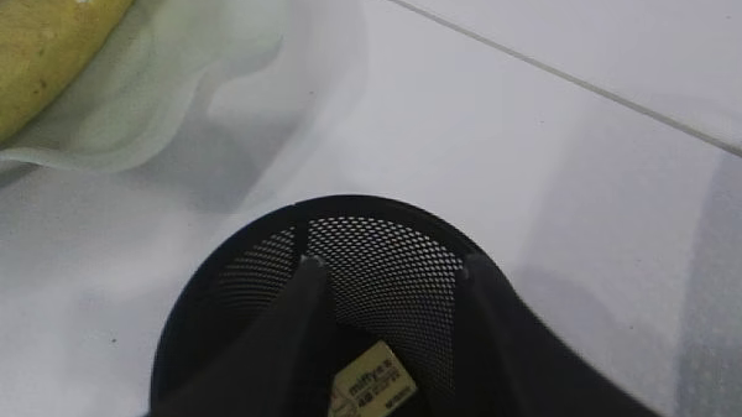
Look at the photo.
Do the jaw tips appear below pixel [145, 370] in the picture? No.
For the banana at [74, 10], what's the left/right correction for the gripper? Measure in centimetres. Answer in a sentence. The horizontal offset in the image from the tool tip to the banana at [74, 10] is 13.3 cm to the left.
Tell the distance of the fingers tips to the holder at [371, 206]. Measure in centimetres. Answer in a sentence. The Euclidean distance from the gripper fingertips to the holder at [371, 206] is 3.6 cm.
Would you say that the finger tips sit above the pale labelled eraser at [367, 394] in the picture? Yes.
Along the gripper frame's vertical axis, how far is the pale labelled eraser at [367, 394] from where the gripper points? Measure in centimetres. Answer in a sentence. The TCP, moving up or down in the gripper's own frame to center on the pale labelled eraser at [367, 394], needs to go 9.1 cm down.
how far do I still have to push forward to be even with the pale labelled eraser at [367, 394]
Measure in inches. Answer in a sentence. The approach-axis offset between the TCP and the pale labelled eraser at [367, 394] is 2.2 in.
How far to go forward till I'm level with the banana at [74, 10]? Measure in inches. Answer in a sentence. For the fingertips to be even with the banana at [74, 10], the arm must advance 6.6 in.
